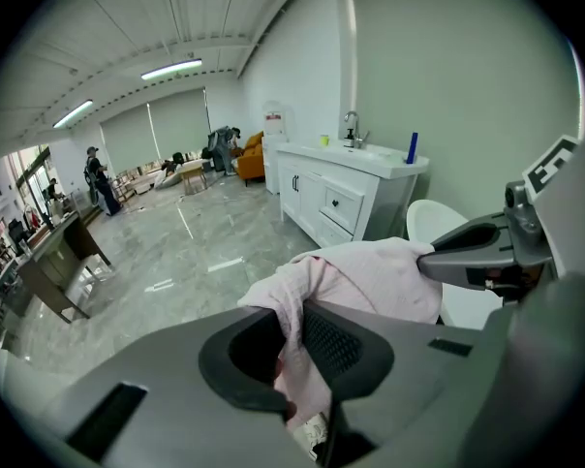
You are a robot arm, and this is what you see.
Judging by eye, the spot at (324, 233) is 96 centimeters from the camera.
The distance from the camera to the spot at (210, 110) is 316 centimeters.
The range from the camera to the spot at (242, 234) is 149 centimeters.
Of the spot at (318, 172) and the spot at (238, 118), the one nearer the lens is the spot at (318, 172).
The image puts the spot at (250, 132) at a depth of 362 centimeters.
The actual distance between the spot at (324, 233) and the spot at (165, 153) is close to 536 centimeters.
